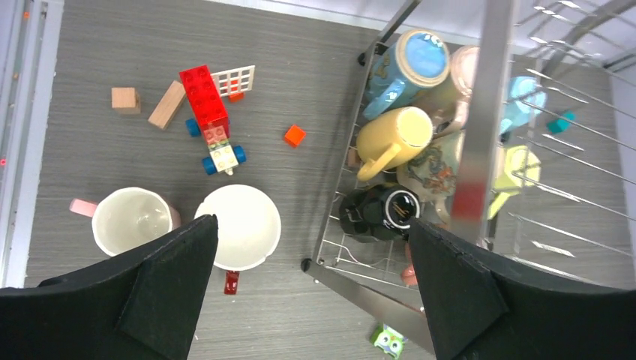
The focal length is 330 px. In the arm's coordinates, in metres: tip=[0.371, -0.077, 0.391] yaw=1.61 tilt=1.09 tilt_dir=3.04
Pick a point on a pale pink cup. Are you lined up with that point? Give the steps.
Pale pink cup: at (133, 215)
Going straight down, the gripper lands at: (258, 238)
Gap right in the picture ≈ -0.165 m
Gap up in the picture ≈ 0.029 m
Picture right, in the arm's axes = (cos(yaw), sin(yaw)) = (cos(1.61), sin(1.61)) = (-0.039, 0.999)
Picture up, in the arm's axes = (-sin(yaw), cos(yaw)) = (-0.999, -0.039)
Move = gap right * picture right + gap up * picture up = -0.165 * (-0.039, 0.999) + 0.029 * (-0.999, -0.039) = (-0.023, -0.166) m
Target = tip + move = (0.371, -0.077) + (-0.023, -0.166) = (0.348, -0.243) m
Distance to move = sqrt((-0.023)^2 + (-0.166)^2) = 0.168 m
Lined up (within 0.02 m)? 0.168 >= 0.02, so no
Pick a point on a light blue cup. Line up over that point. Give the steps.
Light blue cup: at (409, 70)
Going straight down, the gripper lands at: (258, 238)
Gap right in the picture ≈ 0.181 m
Gap up in the picture ≈ 0.214 m
Picture right, in the arm's axes = (cos(yaw), sin(yaw)) = (cos(1.61), sin(1.61)) = (-0.039, 0.999)
Picture up, in the arm's axes = (-sin(yaw), cos(yaw)) = (-0.999, -0.039)
Move = gap right * picture right + gap up * picture up = 0.181 * (-0.039, 0.999) + 0.214 * (-0.999, -0.039) = (-0.221, 0.172) m
Target = tip + move = (0.371, -0.077) + (-0.221, 0.172) = (0.150, 0.095) m
Distance to move = sqrt((-0.221)^2 + 0.172^2) = 0.280 m
Already lined up (within 0.02 m)? 0.280 >= 0.02, so no
